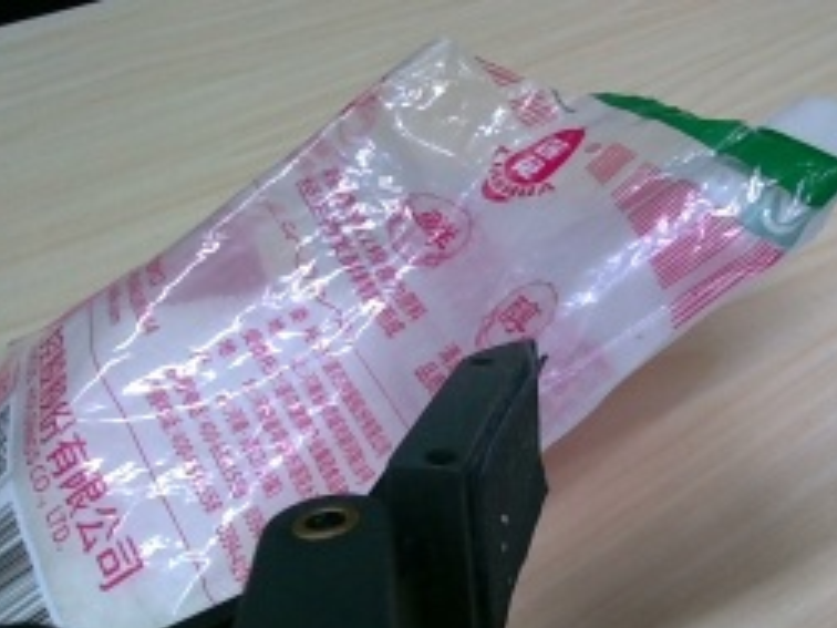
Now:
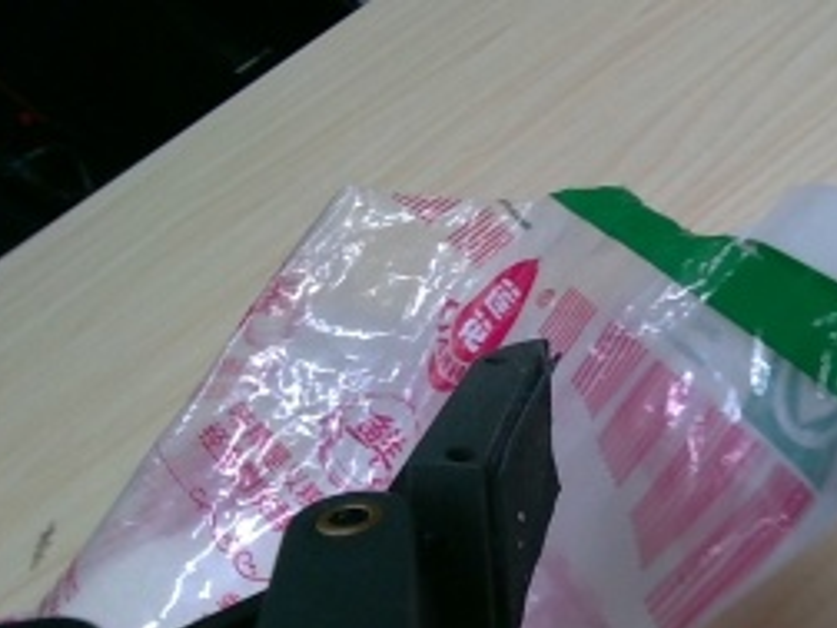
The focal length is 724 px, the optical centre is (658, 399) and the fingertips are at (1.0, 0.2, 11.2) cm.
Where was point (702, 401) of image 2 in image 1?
[712, 205]
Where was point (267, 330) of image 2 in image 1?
[361, 124]
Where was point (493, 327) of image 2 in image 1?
[545, 164]
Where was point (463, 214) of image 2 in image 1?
[524, 88]
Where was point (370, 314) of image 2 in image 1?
[444, 136]
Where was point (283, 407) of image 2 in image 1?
[363, 184]
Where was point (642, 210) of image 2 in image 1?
[670, 108]
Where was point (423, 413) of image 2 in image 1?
[477, 217]
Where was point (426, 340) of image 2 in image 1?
[481, 170]
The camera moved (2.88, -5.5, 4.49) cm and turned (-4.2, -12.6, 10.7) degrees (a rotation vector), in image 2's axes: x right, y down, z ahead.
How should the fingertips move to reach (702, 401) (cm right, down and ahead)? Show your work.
Match in image 1: (712, 205)
Lens distortion: small
With the camera's turn undone = (712, 205) rotated by (4.2, 12.6, -10.7) degrees = (835, 116)
Disparity in y = 116 - 401 = -285 px
Pixels from centre = 116 - 399 = -283 px
Depth = (focal length * move down - pixels from centre * move ahead) / disparity = (724 * (-5.5) - (-283) * 4.49) / (-285) = (-3982 - (-1270.67)) / (-285) = -2711.33 / (-285) = 9.5 cm
Right of the camera = (x - centre x) * depth / focal length = (702 - 658) * 9.5 / 724 = 0.6 cm
Down from the camera = (y - centre y) * depth / focal length = (401 - 399) * 9.5 / 724 = 0.0 cm
From the fingertips = (right, down, depth) - fingertips = (0.6, 0.0, 9.5) - (1.0, 0.2, 11.2) = (-0.4, -0.2, -1.7) cm
Between the fingers? yes
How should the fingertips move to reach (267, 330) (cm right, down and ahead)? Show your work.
Match in image 1: (361, 124)
Lens distortion: small
With the camera's turn undone = (361, 124) rotated by (4.2, 12.6, -10.7) degrees = (480, 127)
Disparity in x = 480 - 267 = 213 px
Pixels from centre = 480 - 658 = -178 px
Depth = (focal length * move right - pixels from centre * move ahead) / disparity = (724 * 2.88 - (-178) * 4.49) / 213 = (2085.12 - (-799.22)) / 213 = 2884.34 / 213 = 13.5 cm
Right of the camera = (x - centre x) * depth / focal length = (267 - 658) * 13.5 / 724 = -7.3 cm
Down from the camera = (y - centre y) * depth / focal length = (330 - 399) * 13.5 / 724 = -1.3 cm
From the fingertips = (right, down, depth) - fingertips = (-7.3, -1.3, 13.5) - (1.0, 0.2, 11.2) = (-8.3, -1.5, 2.3) cm
Between the fingers? no
